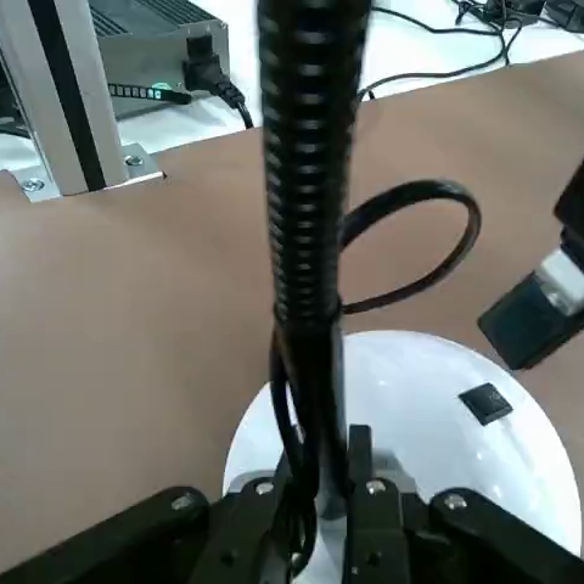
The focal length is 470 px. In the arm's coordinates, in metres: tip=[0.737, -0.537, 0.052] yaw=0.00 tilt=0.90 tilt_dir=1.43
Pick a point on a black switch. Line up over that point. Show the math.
Black switch: pixel (487, 403)
Where the gripper would land: (321, 500)
Error right in the image ≈ 0.068 m
Error up in the image ≈ 0.038 m
Image right, in the arm's axes = (cos(yaw), sin(yaw)) = (cos(0.00), sin(0.00)) = (1.000, 0.000)
Image up, in the arm's axes = (-sin(yaw), cos(yaw)) = (0.000, 1.000)
Move = error right * image right + error up * image up = 0.068 * (1.000, 0.000) + 0.038 * (0.000, 1.000) = (0.068, 0.038) m
New position = tip + move = (0.737, -0.537) + (0.068, 0.038) = (0.805, -0.499) m
Distance to move = sqrt(0.068^2 + 0.038^2) = 0.078 m
Lined up before the move (within 0.02 m)? 0.078 >= 0.02, so no
